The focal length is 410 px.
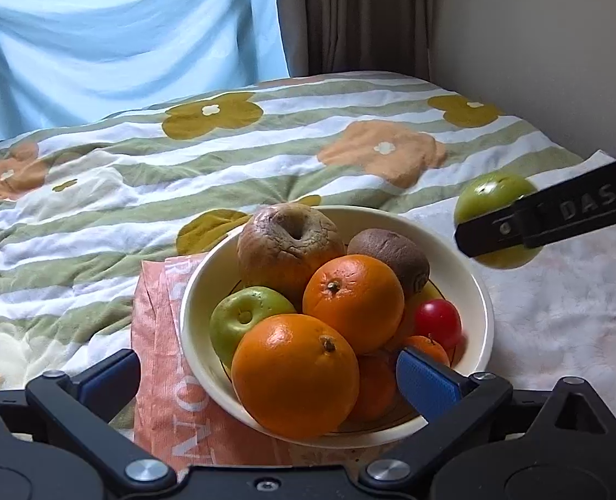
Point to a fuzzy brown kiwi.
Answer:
(392, 256)

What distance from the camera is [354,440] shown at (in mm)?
181

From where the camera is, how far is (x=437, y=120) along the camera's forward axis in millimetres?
1009

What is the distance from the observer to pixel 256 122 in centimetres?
97.1

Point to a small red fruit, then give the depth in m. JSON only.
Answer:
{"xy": [438, 320], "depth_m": 0.243}

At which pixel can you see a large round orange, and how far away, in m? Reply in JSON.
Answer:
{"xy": [295, 375], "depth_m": 0.167}

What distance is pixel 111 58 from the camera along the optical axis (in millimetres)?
1215

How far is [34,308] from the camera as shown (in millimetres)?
546

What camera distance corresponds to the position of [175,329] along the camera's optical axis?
262 mm

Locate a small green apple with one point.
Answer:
(246,317)

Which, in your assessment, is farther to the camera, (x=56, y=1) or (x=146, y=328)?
(x=56, y=1)

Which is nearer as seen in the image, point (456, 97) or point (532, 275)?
point (532, 275)

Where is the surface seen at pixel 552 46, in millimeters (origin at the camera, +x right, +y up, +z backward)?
(716, 580, -913)

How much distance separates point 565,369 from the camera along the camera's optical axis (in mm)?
239

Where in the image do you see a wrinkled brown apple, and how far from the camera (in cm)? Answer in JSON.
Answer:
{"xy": [287, 243], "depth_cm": 24.9}

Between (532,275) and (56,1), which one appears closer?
(532,275)

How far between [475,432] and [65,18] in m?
1.55

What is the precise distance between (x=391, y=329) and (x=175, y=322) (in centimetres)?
14.5

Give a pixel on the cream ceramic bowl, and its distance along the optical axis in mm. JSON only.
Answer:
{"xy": [476, 288], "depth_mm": 259}

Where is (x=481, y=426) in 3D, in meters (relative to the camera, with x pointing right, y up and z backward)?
(0.040, -0.039, -0.080)

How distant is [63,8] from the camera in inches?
40.72

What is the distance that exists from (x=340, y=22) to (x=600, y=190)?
4.794ft

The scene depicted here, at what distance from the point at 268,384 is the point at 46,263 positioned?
0.64 m
